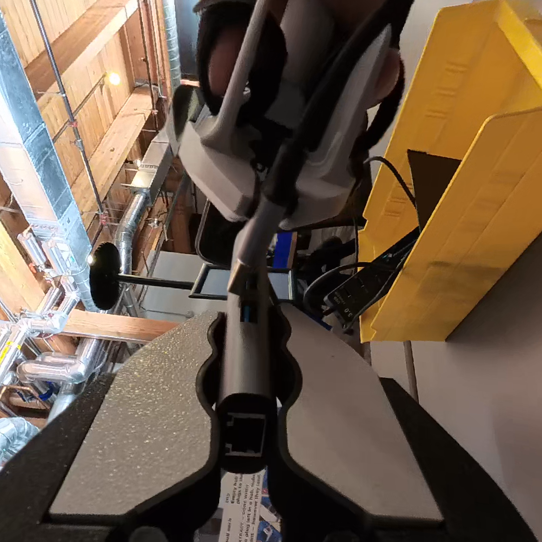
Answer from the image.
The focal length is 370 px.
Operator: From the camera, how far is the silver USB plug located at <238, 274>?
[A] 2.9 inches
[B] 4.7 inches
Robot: [B] 4.7 inches
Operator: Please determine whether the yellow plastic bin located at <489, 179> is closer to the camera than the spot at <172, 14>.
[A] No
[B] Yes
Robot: [B] Yes
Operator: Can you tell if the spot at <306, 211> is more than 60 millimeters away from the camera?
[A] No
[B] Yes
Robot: [B] Yes
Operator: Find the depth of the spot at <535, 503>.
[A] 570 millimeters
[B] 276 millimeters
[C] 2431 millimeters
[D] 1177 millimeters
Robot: [B] 276 millimeters
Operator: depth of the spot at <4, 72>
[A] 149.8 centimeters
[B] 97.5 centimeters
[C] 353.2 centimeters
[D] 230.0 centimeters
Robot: [D] 230.0 centimeters
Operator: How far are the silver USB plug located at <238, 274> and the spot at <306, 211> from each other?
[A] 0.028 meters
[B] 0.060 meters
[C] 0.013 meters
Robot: [A] 0.028 meters
